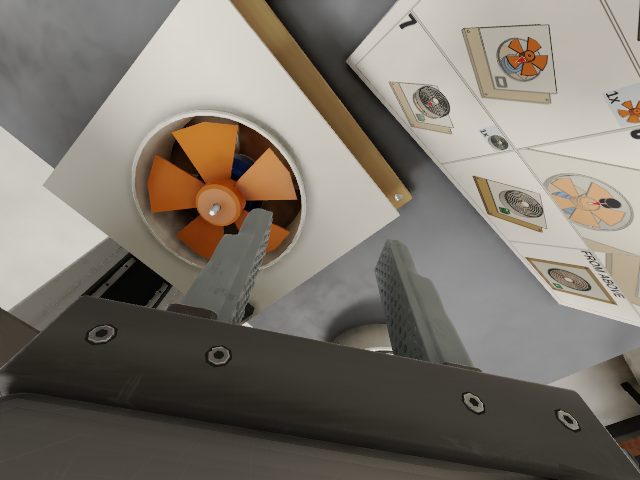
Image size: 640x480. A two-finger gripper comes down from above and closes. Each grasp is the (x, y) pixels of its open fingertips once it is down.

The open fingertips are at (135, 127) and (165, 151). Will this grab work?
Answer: Yes

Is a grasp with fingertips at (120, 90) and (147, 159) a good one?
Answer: No

